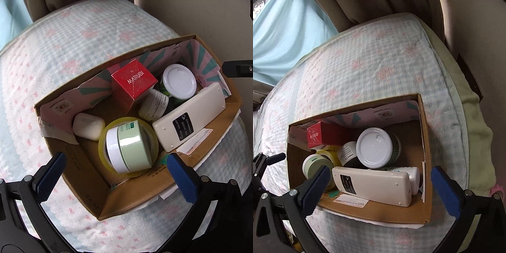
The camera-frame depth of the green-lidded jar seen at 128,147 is 138 millimetres.
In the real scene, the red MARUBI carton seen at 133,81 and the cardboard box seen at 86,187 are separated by 148 millimetres, point to point.
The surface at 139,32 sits 264 millimetres from the camera.
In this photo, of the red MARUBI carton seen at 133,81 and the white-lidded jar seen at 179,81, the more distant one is the white-lidded jar.
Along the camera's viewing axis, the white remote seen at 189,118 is 172 millimetres out.
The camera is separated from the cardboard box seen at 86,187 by 141 millimetres.
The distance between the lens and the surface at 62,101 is 148 millimetres.
